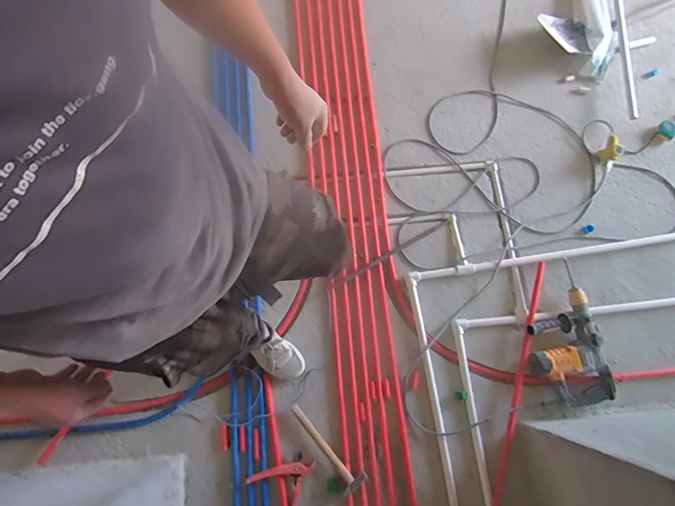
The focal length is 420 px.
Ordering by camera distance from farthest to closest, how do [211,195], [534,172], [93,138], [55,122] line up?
1. [534,172]
2. [211,195]
3. [93,138]
4. [55,122]

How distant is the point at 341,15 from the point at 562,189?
3.822 feet

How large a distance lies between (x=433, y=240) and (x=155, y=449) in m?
1.158

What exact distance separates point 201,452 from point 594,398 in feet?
4.140

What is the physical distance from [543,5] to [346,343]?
61.62 inches

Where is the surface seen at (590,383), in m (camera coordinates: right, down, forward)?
(0.814, 0.420, 1.346)

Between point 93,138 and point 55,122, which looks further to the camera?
point 93,138

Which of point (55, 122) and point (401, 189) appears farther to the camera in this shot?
point (401, 189)

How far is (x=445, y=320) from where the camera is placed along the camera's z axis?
4.741 feet

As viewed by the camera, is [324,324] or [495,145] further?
[495,145]

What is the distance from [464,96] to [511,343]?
95.3 cm

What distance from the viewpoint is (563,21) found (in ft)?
5.563

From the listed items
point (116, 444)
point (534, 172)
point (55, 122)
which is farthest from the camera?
point (534, 172)

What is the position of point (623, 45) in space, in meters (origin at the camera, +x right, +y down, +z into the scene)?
(1.116, -0.811, 1.629)

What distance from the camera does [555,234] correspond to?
4.923 feet

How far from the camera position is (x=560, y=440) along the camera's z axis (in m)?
1.120

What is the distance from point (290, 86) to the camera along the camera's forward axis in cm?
58.4

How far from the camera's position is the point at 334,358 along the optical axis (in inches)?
55.34

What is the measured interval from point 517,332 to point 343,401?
627mm

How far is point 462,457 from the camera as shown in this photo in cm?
131.5

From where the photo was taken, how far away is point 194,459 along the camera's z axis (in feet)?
4.342

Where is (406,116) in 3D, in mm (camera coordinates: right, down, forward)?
(273, -540, 1647)

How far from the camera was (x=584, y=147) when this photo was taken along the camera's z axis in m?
1.597
